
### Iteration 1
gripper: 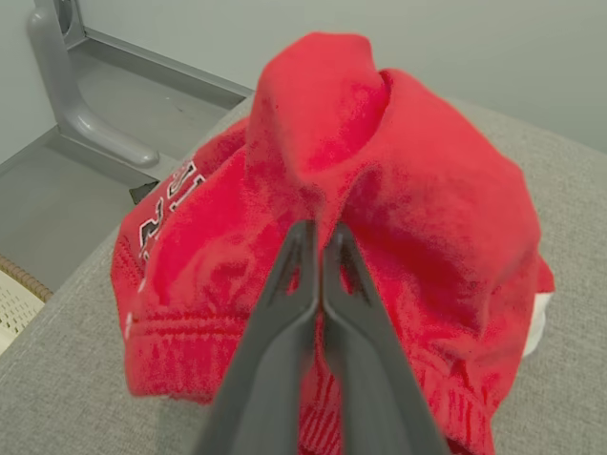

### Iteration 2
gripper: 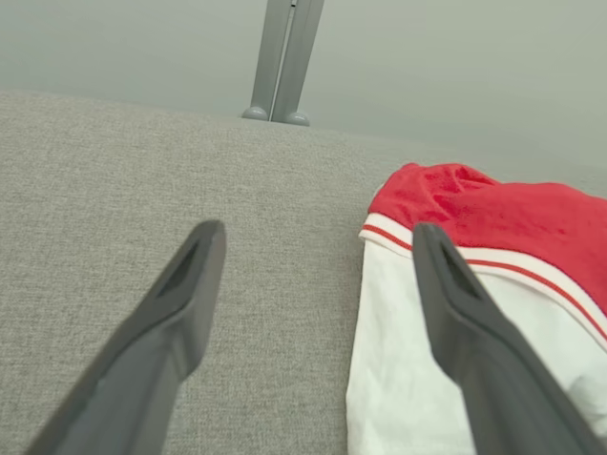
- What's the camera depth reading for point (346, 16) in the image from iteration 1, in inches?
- ~25.2 in

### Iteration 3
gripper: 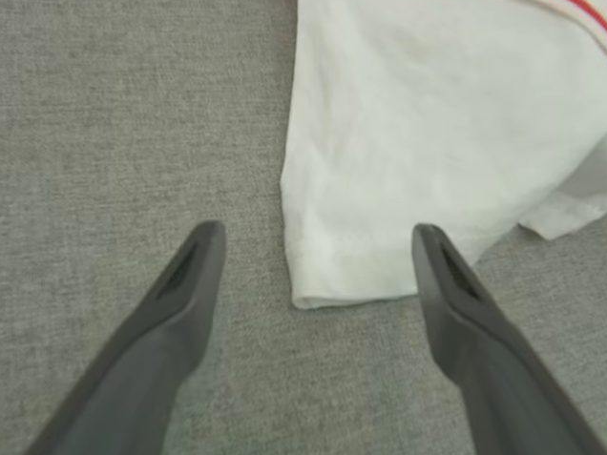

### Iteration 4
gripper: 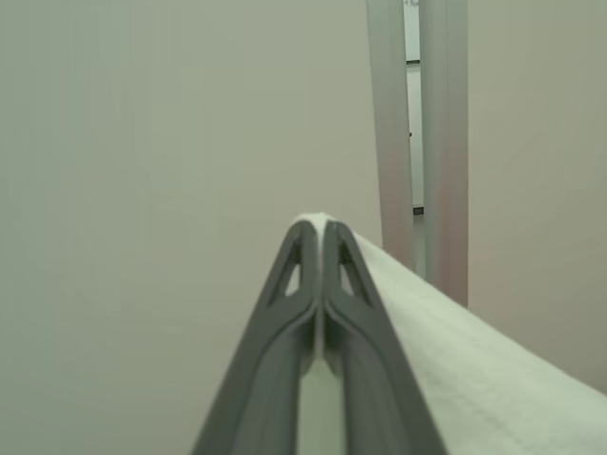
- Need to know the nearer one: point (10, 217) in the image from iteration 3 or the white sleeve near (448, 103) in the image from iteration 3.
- Point (10, 217) in the image from iteration 3
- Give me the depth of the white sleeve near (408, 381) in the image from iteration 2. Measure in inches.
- ~7.6 in
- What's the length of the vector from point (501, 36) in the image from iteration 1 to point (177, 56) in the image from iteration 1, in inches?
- ~20.9 in
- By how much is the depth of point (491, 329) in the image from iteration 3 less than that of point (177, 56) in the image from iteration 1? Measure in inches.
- 29.0 in
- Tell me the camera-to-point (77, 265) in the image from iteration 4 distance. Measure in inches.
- ~14.9 in
